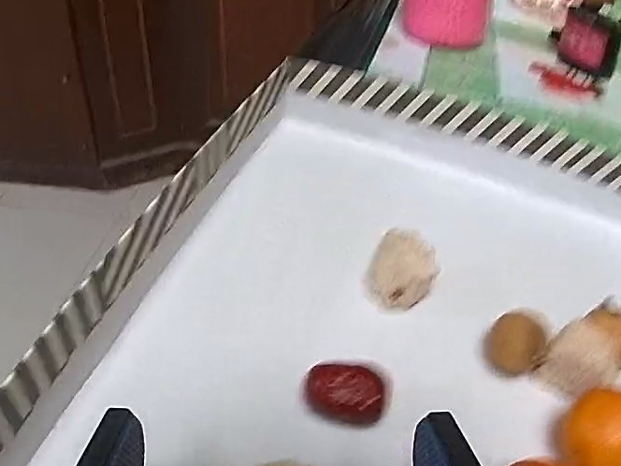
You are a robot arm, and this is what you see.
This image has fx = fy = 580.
<question>If the red date at <345, 392> were picked up and set down at the white tray at <471, 172>, which way would it have moved across the image: left or right?
a. right
b. left</question>
<answer>a</answer>
<question>Considering only the image's vertical axis, to reach the red date at <345, 392>, which way does the white tray at <471, 172> need to move?
a. down
b. up</question>
<answer>a</answer>
<question>Would the gripper, opening to 0.55 inches, be wide enough for the red date at <345, 392>?
a. No
b. Yes</question>
<answer>a</answer>
